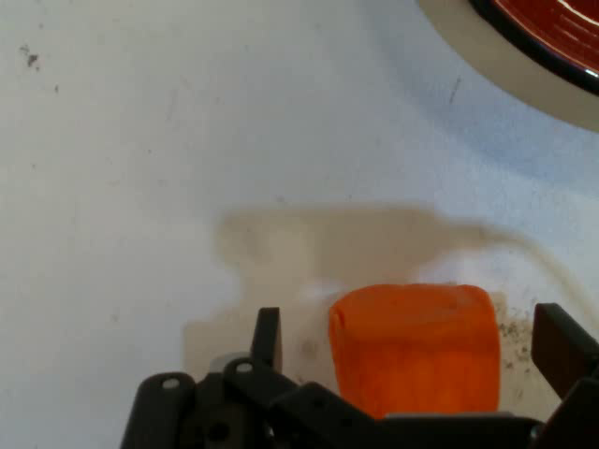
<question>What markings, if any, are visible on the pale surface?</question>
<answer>The pale surface bears scattered small dark specks and smudges.</answer>
<question>how far apart the surface at (177, 166) and the orange block at (415, 348)
Use meters. Answer in JSON.</question>
<answer>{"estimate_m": 0.128}</answer>
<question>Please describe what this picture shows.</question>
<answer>An orange, block-like object sits between the black fingers of a gripper on a pale, marked surface, with part of a round, dark-rimmed red object visible in the upper right corner.</answer>
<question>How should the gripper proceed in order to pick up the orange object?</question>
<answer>It should align its fingers on either side of the object and close them gently.</answer>
